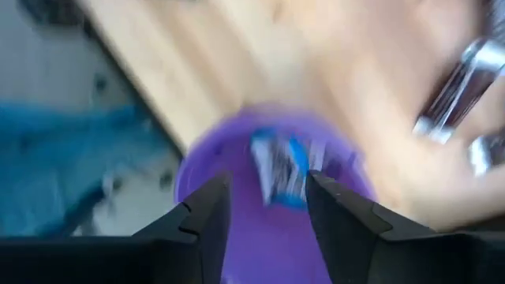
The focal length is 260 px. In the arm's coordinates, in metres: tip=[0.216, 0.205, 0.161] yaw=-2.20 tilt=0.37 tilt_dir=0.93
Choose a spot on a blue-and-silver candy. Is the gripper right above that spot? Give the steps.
Blue-and-silver candy: pixel (281, 170)
Where the gripper would land: (323, 105)
Error right in the picture ≈ -0.033 m
Error up in the picture ≈ -0.066 m
Picture right, in the arm's axes = (cos(yaw), sin(yaw)) = (cos(-2.20), sin(-2.20)) = (-0.589, -0.808)
Picture up, in the arm's axes = (-sin(yaw), cos(yaw)) = (0.808, -0.589)
Move = error right · picture right + error up · picture up = -0.033 · (-0.589, -0.808) + (-0.066) · (0.808, -0.589) = (-0.034, 0.066) m
Target = tip + move = (0.216, 0.205) + (-0.034, 0.066) = (0.182, 0.271) m
Length of the move = √((-0.034)² + 0.066²) = 0.074 m
Lined up (within 0.02 m)? 0.074 ≥ 0.02, so no
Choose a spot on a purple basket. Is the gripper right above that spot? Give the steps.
Purple basket: pixel (268, 206)
Where the gripper would land: (323, 105)
Error right in the picture ≈ -0.041 m
Error up in the picture ≈ -0.104 m
Picture right, in the arm's axes = (cos(yaw), sin(yaw)) = (cos(-2.20), sin(-2.20)) = (-0.589, -0.808)
Picture up, in the arm's axes = (-sin(yaw), cos(yaw)) = (0.808, -0.589)
Move = error right · picture right + error up · picture up = -0.041 · (-0.589, -0.808) + (-0.104) · (0.808, -0.589) = (-0.060, 0.094) m
Target = tip + move = (0.216, 0.205) + (-0.060, 0.094) = (0.156, 0.299) m
Length of the move = √((-0.060)² + 0.094²) = 0.112 m
Lined up (within 0.02 m)? 0.112 ≥ 0.02, so no
